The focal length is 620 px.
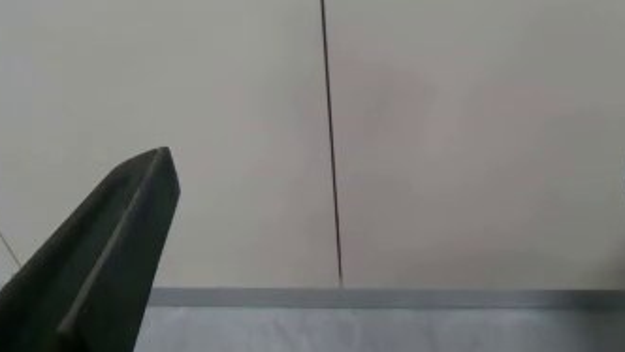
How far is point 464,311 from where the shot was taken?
0.893 metres

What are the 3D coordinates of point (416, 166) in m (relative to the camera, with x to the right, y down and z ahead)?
(0.112, -0.010, 0.647)

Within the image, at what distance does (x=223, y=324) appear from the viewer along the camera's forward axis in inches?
36.02

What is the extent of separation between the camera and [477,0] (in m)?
0.515

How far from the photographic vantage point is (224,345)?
0.886 metres

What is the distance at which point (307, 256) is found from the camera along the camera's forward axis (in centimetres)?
76.2

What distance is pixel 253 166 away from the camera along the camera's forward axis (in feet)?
2.170

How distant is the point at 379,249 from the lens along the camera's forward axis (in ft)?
2.439

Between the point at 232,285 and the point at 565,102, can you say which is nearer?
the point at 565,102

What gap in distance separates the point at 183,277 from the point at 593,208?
1.660 ft

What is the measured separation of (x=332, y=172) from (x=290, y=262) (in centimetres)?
16.2

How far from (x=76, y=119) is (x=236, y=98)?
164 mm

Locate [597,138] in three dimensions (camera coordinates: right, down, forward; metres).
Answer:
(0.290, -0.039, 0.604)

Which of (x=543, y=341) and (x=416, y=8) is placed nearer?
(x=416, y=8)

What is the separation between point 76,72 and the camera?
592 mm

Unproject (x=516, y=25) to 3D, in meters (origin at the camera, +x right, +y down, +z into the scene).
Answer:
(0.179, -0.132, 0.527)

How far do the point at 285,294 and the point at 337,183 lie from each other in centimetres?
29.3

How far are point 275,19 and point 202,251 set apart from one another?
13.07 inches

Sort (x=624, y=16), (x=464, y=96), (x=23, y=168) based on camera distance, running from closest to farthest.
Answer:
(x=624, y=16) → (x=464, y=96) → (x=23, y=168)

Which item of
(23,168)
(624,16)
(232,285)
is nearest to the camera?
(624,16)

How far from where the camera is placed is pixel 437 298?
88.9 centimetres

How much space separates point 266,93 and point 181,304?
1.520 feet

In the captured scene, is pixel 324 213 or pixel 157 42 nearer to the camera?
pixel 157 42
